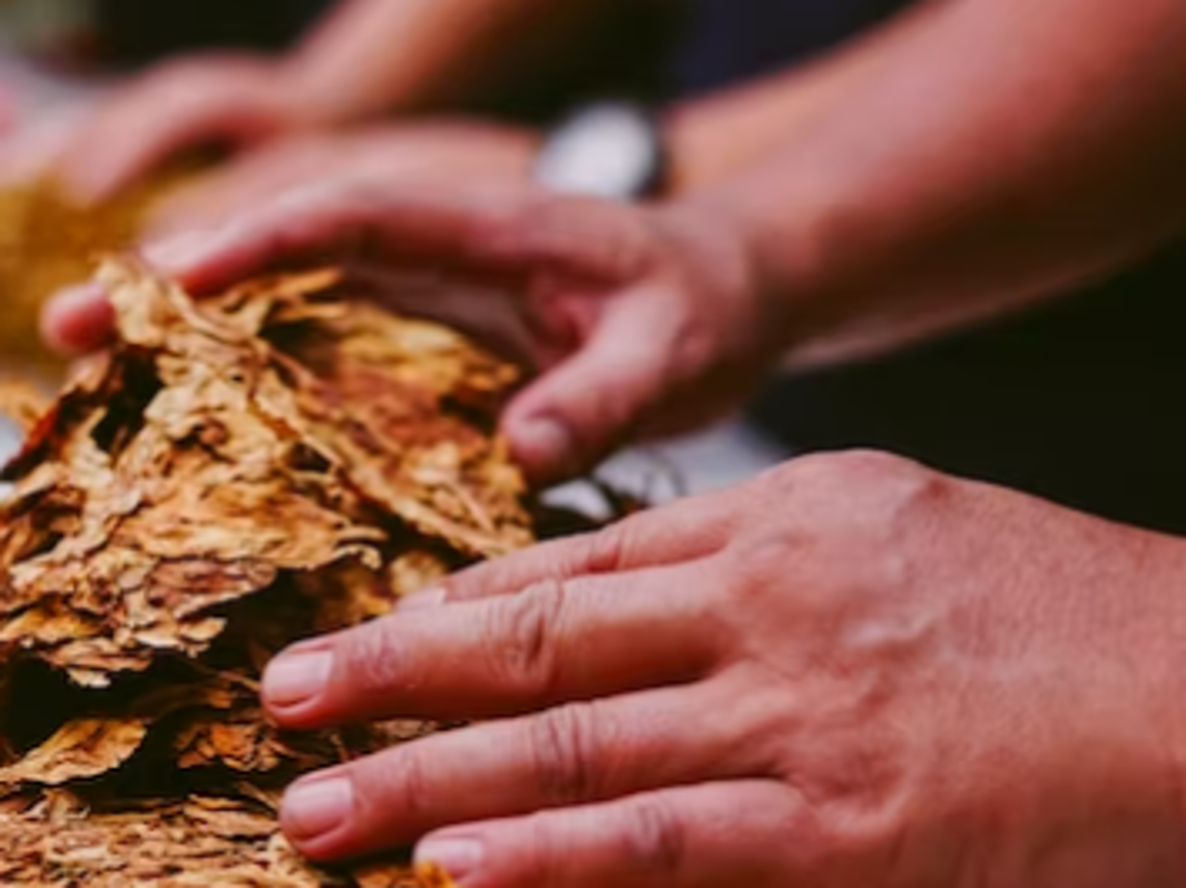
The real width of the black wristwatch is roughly 0.039 metres.
